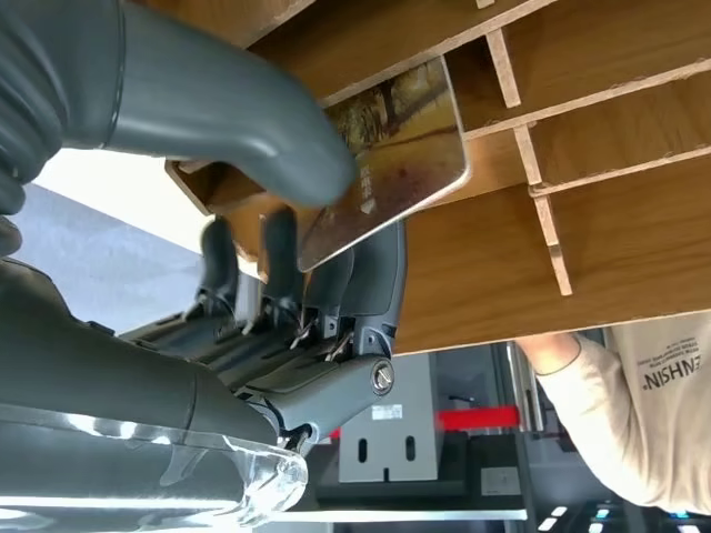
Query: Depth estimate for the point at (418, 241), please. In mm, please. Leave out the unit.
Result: 208
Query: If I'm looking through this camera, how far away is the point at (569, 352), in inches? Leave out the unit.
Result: 26.6
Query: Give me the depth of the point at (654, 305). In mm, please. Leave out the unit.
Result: 152
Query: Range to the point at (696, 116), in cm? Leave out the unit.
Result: 12.0
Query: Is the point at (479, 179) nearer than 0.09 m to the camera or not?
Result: no
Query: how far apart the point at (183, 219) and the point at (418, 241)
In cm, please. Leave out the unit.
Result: 25.2
